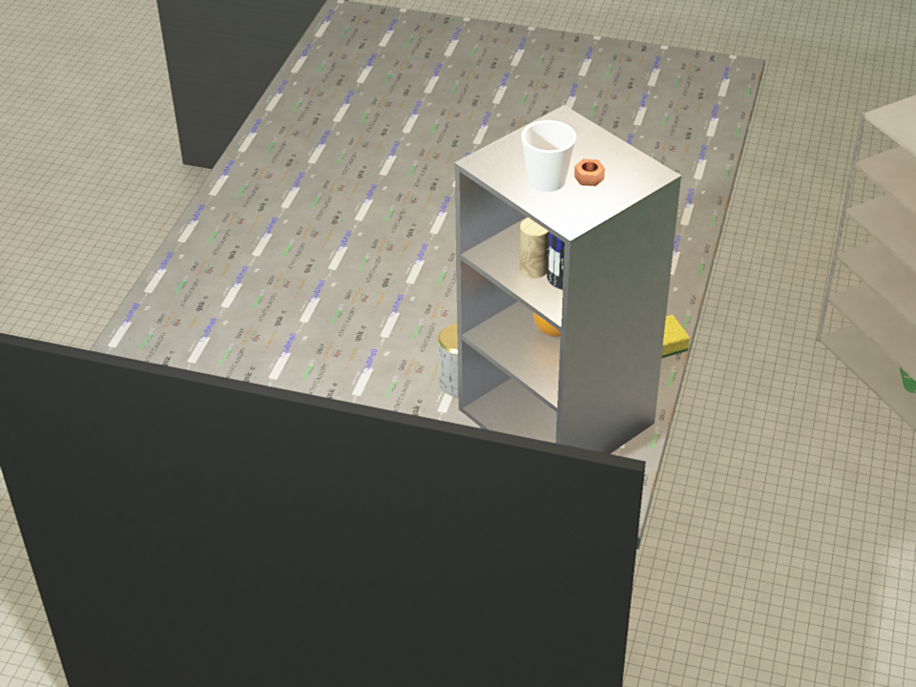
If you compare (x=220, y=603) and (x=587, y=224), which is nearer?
(x=587, y=224)

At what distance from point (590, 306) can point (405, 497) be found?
15.35 inches

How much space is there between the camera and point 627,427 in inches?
99.26

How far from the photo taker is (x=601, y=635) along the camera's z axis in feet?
7.742

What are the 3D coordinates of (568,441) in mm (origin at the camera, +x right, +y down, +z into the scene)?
(172, 153, 2412)

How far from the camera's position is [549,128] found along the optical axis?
220.3 cm

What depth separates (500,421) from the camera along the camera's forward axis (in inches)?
101.24

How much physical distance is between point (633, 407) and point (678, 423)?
45.09 inches

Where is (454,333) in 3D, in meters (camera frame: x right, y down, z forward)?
(-0.006, -0.017, 2.584)

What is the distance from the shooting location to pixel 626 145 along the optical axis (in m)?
2.287

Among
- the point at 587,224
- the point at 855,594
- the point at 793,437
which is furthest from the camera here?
the point at 793,437

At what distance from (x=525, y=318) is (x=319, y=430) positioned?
0.451 metres

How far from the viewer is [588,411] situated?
2406 millimetres

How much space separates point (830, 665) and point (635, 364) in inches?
40.68

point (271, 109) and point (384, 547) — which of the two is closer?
point (384, 547)

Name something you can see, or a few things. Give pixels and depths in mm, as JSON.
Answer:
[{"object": "cup", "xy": [548, 154], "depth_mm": 2147}, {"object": "cylinder", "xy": [532, 249], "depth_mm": 2286}]

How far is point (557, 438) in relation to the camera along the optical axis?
2398mm

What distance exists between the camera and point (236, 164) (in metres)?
3.127
